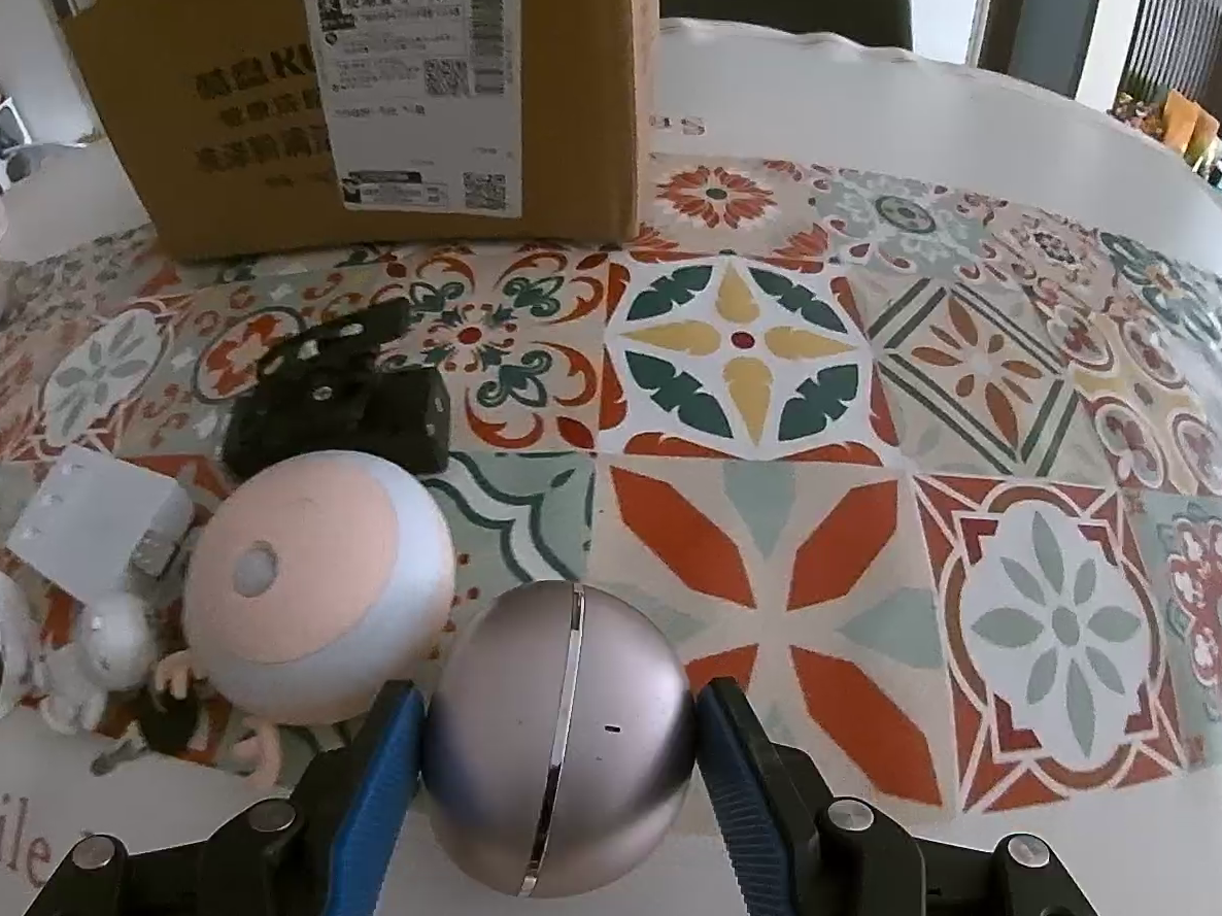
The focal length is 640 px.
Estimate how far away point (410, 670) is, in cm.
13.7
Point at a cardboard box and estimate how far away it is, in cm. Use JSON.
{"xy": [197, 60], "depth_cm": 16.2}
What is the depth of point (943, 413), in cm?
17.6
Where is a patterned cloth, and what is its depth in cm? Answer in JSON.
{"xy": [1010, 506], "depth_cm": 15.7}
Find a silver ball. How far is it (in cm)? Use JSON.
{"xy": [557, 739], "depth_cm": 10.4}
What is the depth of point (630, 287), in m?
0.215
